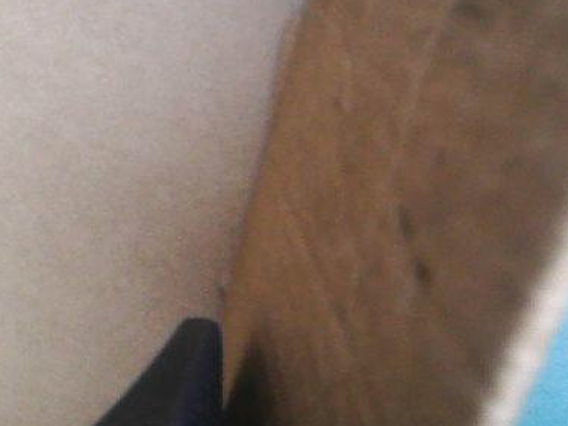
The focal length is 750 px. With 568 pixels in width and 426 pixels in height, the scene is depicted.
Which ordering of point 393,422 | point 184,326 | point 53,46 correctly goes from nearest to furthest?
point 393,422
point 184,326
point 53,46

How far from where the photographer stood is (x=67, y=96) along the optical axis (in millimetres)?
160

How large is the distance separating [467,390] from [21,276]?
0.434ft

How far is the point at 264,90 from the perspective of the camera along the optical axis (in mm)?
159

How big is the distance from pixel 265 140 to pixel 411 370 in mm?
99

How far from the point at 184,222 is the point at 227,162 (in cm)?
1.6

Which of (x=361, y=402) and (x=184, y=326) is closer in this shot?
(x=361, y=402)

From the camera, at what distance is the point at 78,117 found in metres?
0.160

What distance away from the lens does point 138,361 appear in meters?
0.172

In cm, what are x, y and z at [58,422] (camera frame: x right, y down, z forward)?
(-5.2, 4.8, 17.6)

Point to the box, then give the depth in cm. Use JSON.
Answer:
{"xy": [452, 152], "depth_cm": 7.0}

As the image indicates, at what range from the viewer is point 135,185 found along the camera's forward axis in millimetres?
163

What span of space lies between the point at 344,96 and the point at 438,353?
52 mm

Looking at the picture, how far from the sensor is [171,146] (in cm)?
16.1

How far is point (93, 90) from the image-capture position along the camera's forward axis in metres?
0.159

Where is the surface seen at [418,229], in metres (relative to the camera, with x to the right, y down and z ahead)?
(0.013, 0.002, 0.073)

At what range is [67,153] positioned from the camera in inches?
6.38
